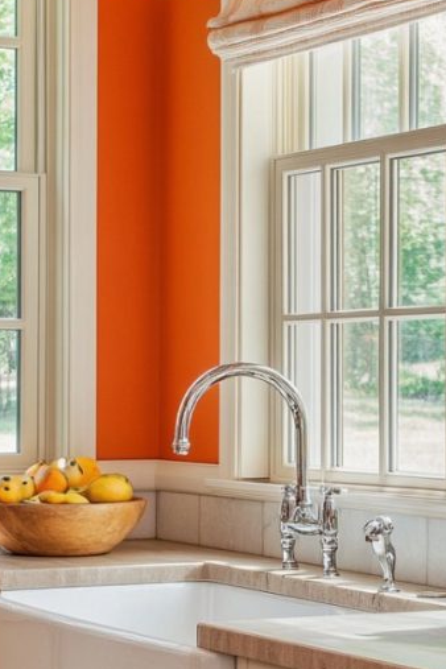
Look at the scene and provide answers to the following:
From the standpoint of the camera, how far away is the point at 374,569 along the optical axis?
342cm

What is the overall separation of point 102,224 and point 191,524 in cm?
79

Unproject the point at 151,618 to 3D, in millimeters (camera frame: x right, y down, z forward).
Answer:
(-150, 592, 3614)

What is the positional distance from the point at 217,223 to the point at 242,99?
1.02 ft

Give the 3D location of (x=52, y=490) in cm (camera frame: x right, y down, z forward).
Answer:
(-37, 34, 380)

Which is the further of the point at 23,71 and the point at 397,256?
the point at 23,71

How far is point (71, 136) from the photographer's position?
4300mm

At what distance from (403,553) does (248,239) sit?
979 millimetres

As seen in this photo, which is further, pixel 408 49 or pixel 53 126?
pixel 53 126

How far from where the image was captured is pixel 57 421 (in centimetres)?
434

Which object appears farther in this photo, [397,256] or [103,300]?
[103,300]

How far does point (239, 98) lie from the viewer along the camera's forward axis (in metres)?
4.00

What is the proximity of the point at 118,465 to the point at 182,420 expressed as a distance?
3.76 ft

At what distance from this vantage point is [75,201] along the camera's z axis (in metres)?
4.30

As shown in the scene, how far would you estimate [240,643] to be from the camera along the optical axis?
2.53 meters

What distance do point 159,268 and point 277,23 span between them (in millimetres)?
902

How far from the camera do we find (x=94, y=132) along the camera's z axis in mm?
4325

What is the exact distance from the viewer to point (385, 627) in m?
2.59

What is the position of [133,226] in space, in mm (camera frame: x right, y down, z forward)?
(-223, -272, 4381)

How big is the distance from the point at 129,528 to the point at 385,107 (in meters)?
1.08

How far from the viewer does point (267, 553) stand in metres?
3.83
